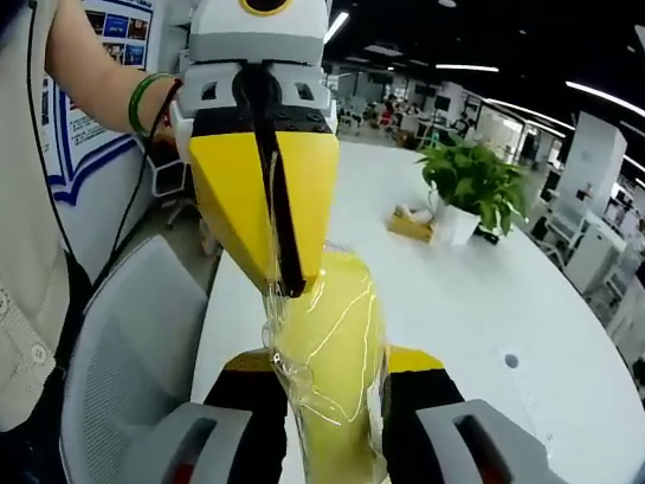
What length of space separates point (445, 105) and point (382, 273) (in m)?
5.836

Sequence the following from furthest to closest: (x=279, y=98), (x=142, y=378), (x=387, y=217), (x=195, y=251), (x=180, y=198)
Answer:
(x=180, y=198) > (x=195, y=251) > (x=387, y=217) > (x=142, y=378) > (x=279, y=98)

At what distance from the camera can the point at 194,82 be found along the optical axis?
9.2 cm

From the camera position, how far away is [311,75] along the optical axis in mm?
119

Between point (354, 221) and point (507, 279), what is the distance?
20.44 inches

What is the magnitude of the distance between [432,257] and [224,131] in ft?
2.238

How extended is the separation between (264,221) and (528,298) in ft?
2.601

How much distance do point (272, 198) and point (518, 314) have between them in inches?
27.62

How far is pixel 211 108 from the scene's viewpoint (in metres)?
0.082

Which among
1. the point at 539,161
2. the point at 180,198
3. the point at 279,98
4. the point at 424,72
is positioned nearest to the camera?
the point at 279,98

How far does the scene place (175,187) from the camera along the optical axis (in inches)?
68.97

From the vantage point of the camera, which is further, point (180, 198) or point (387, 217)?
point (180, 198)

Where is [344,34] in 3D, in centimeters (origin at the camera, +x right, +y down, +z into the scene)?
(43.6, -454.6, 407.4)

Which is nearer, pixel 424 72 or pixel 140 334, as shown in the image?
pixel 140 334

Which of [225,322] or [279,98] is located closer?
[279,98]

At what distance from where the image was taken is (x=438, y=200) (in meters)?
0.703

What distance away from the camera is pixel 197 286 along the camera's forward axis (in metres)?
0.436

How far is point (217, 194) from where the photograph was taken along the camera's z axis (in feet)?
0.205

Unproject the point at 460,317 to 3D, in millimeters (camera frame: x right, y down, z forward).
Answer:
(306, 171, 477)

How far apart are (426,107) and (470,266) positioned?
601.7 cm

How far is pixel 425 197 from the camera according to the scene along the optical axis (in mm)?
1028

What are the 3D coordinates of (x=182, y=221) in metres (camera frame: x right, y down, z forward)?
(-1.261, -0.177, 2.000)

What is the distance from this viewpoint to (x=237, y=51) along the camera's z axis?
0.101 meters
